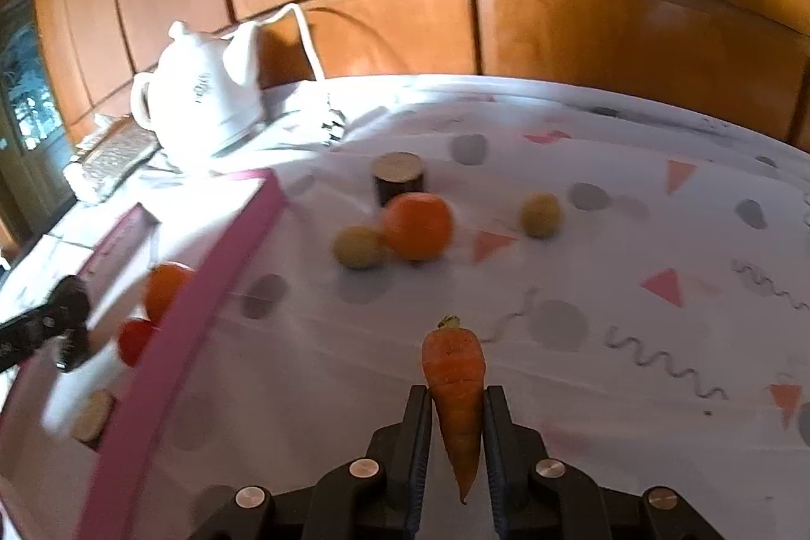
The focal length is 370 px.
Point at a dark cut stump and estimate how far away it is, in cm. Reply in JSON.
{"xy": [398, 176], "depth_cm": 22.8}
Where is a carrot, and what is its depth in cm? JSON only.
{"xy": [454, 383], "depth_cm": 11.4}
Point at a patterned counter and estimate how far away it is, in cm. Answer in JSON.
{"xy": [705, 359], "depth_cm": 15.1}
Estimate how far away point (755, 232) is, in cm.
20.9
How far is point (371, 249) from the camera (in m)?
0.196
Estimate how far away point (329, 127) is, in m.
0.330
